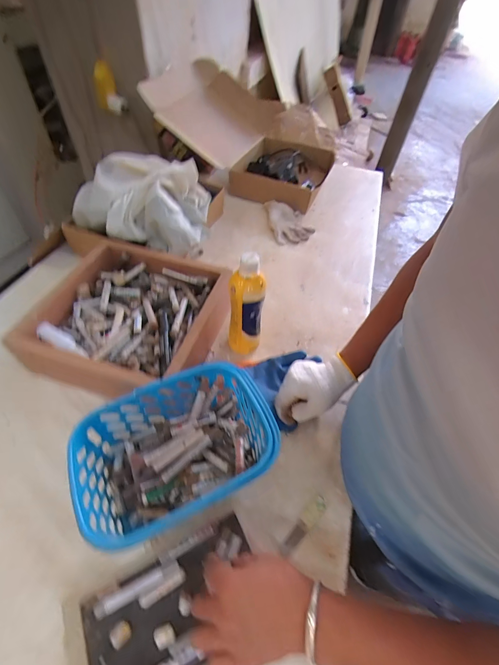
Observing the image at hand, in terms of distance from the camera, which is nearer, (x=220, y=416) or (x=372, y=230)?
(x=220, y=416)

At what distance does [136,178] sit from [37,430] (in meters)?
0.572

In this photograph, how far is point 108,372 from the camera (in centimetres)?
47.7

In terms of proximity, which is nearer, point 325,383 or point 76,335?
point 325,383

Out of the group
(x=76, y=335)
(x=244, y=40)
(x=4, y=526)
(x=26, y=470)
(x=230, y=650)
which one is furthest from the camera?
(x=244, y=40)

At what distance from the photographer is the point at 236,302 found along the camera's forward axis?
1.674 ft

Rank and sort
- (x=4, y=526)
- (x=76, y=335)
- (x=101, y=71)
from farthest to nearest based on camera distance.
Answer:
(x=101, y=71) > (x=76, y=335) > (x=4, y=526)

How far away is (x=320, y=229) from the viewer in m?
0.894

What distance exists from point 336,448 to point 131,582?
0.339 metres

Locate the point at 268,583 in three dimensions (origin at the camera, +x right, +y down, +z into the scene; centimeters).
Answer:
(2.0, 25.4, 31.2)

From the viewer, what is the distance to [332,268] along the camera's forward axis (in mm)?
791

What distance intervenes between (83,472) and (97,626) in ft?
0.581

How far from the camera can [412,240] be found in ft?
7.281

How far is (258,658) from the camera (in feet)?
0.981

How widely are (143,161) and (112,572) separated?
2.583ft

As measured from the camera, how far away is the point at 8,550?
40.7cm

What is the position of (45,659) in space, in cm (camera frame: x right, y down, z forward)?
(-22.8, 36.6, 34.4)

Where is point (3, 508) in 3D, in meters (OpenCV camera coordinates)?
(-0.347, 0.248, 0.434)

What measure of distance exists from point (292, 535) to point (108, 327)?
0.447 m

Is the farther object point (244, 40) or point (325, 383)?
point (244, 40)

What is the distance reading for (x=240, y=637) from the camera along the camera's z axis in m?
0.299

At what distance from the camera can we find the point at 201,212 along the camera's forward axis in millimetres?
772

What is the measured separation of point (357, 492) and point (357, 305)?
0.427 m
